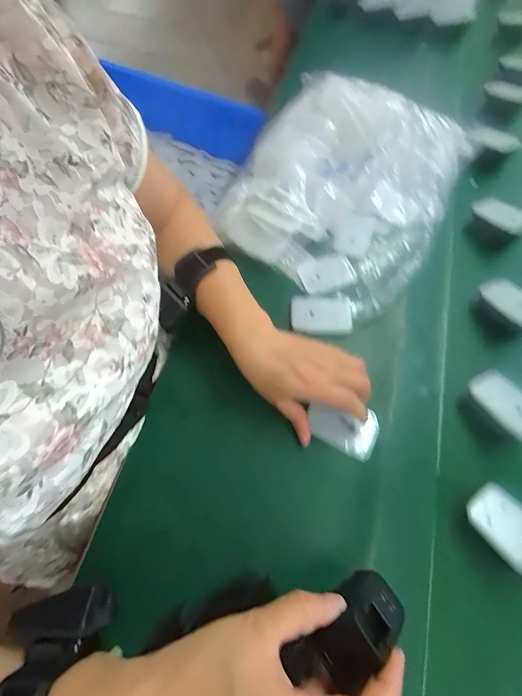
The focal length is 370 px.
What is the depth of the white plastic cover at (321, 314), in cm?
43.7
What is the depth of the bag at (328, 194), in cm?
47.9
